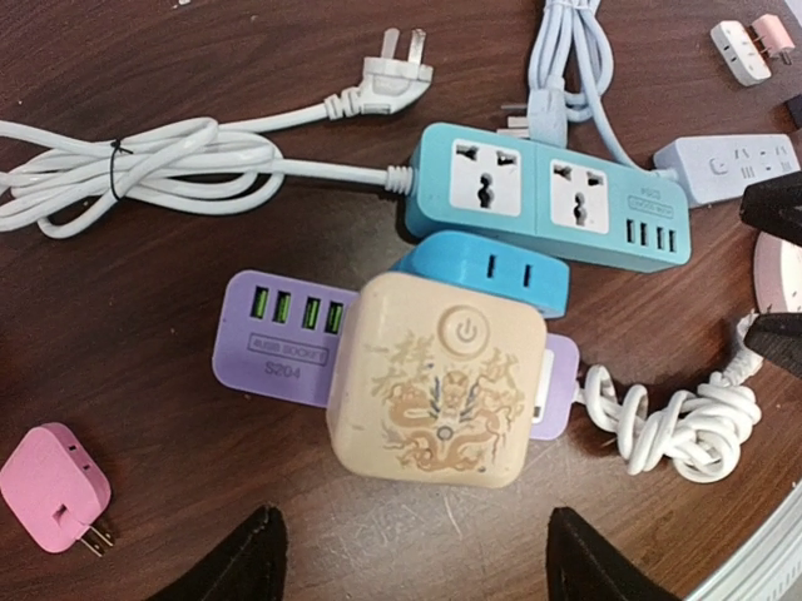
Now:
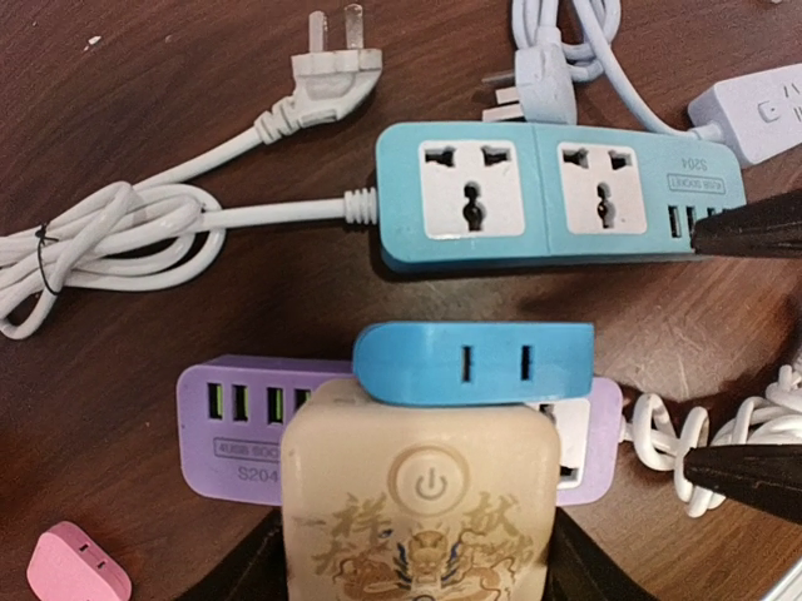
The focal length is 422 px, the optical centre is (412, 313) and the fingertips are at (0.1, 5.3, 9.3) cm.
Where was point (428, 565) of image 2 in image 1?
[453, 399]
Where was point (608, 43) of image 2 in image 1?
[599, 96]
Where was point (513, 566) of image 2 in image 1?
[509, 415]
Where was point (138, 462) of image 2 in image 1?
[152, 367]
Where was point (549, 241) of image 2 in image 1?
[537, 225]
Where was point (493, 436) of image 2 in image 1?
[505, 312]
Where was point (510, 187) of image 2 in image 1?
[513, 182]
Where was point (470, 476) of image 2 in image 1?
[490, 333]
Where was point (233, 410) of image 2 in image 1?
[274, 312]
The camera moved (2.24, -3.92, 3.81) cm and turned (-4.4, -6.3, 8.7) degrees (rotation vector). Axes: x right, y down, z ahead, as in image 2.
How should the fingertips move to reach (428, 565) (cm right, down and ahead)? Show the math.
Match in image 1: (453, 399)
Lens distortion: too large to triangulate
Depth by eye ~ 7.2 cm
Right of the camera ~ 0.3 cm
Down from the camera ~ 4.9 cm
From the fingertips = (right, down, depth) - fingertips = (0.3, 4.9, 7.2) - (0.1, 5.3, 9.3) = (0.2, -0.4, -2.1) cm
Between the fingers? maybe
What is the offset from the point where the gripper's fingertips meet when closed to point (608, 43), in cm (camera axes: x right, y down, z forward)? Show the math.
Match in image 1: (599, 96)
Lens distortion: too large to triangulate
Depth by eye ~ 14.3 cm
Right of the camera ~ 8.5 cm
Down from the camera ~ -11.7 cm
From the fingertips = (right, down, depth) - fingertips = (8.5, -11.7, 14.3) - (0.1, 5.3, 9.3) = (8.4, -17.0, 5.0) cm
Between the fingers? no
